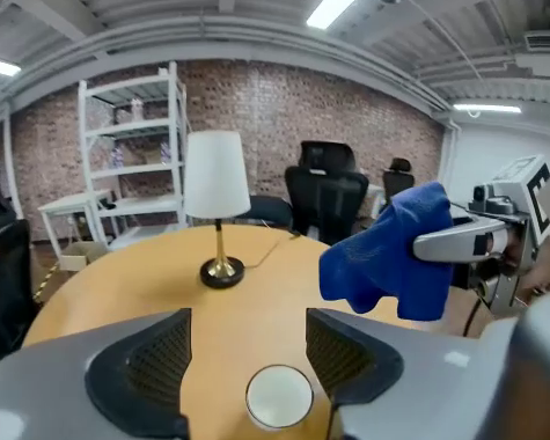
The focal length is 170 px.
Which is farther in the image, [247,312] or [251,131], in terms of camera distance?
[251,131]

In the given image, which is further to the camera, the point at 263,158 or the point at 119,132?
the point at 263,158

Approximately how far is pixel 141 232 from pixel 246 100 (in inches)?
85.14

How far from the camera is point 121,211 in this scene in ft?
4.486

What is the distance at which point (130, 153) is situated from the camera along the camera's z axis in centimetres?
159.4

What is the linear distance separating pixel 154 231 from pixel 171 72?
1816mm

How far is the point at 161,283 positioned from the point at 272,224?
2.897 feet

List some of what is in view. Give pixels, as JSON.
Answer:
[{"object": "mug", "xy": [279, 396]}]

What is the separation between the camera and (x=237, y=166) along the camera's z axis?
1.159 ft

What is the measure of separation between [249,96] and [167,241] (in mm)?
2071

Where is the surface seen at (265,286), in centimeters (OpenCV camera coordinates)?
(-2.2, 17.9, 45.1)

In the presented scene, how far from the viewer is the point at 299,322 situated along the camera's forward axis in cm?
35.0

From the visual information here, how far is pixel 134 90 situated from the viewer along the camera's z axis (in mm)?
1142

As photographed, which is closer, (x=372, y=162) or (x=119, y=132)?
(x=119, y=132)

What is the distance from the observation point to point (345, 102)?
2317 millimetres

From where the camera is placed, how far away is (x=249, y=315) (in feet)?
1.166

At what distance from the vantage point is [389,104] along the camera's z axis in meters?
2.556

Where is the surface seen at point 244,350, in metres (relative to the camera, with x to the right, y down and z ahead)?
(-0.049, 0.244, 0.275)
